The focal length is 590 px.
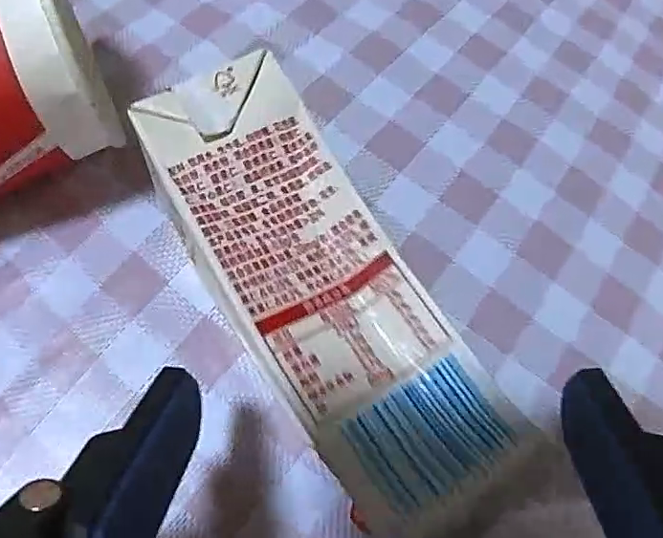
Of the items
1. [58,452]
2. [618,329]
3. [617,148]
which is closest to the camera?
[58,452]

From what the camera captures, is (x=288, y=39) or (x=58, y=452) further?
(x=288, y=39)

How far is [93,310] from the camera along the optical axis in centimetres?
15.6

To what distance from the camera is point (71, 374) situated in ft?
0.489

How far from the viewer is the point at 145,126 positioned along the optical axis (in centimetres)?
12.2

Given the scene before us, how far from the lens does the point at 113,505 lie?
0.252 feet

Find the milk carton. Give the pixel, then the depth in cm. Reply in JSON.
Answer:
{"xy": [316, 261], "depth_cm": 11.5}

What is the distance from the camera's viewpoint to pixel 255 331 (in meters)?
0.108

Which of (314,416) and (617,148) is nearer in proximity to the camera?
(314,416)

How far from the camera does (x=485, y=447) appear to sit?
10.3 centimetres

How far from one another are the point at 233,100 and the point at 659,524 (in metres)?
0.115

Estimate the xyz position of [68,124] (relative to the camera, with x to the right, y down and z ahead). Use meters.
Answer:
(-0.067, -0.035, 0.135)

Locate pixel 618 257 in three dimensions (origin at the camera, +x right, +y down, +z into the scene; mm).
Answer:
(93, -3, 176)

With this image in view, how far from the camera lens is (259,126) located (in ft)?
0.408

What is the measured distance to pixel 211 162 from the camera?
0.393 ft

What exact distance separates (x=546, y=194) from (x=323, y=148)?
0.093 m

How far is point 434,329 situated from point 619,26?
194 mm

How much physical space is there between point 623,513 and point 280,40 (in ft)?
0.600
